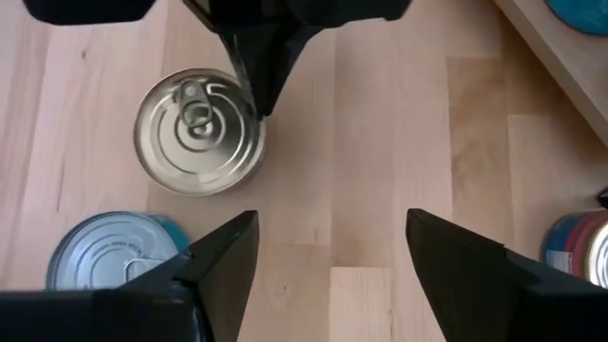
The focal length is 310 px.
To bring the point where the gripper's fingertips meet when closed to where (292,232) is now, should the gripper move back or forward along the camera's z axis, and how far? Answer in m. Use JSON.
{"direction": "forward", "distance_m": 0.124}

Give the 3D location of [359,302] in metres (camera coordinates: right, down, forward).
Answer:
(0.042, 0.097, 0.227)

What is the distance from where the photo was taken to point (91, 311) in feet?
0.118

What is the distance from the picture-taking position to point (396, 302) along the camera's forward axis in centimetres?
22.7

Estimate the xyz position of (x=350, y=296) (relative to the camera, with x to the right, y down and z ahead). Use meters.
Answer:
(0.035, 0.093, 0.227)

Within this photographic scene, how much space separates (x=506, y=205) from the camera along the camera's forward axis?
0.238m

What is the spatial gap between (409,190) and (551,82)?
15.2cm

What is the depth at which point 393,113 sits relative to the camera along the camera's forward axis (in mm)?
248

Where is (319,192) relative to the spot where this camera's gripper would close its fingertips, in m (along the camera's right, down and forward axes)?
(0.003, -0.002, 0.129)

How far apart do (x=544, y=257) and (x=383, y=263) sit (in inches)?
4.74

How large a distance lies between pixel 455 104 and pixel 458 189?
0.228 ft

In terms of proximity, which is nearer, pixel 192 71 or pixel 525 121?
pixel 192 71

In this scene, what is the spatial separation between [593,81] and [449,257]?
219 mm

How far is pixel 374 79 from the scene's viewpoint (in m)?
0.251

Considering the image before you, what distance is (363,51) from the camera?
0.835 feet

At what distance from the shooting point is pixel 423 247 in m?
0.096

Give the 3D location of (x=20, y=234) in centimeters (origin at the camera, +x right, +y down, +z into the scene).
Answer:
(-21.1, 4.8, 23.0)

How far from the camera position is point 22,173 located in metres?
0.236

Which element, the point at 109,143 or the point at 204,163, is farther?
the point at 109,143

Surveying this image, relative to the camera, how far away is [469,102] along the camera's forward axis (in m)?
0.250

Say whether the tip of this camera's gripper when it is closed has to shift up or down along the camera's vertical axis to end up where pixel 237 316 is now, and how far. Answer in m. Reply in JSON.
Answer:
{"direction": "down", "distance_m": 0.021}

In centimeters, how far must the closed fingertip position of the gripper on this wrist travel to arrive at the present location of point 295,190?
13.0

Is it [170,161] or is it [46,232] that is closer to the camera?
[170,161]

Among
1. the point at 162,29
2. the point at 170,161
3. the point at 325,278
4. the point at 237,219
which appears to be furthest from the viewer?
the point at 162,29

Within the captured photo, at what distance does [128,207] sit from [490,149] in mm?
286

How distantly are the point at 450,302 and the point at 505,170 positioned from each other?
0.204 metres

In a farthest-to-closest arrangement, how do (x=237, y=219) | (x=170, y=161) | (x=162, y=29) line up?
(x=162, y=29) > (x=170, y=161) > (x=237, y=219)
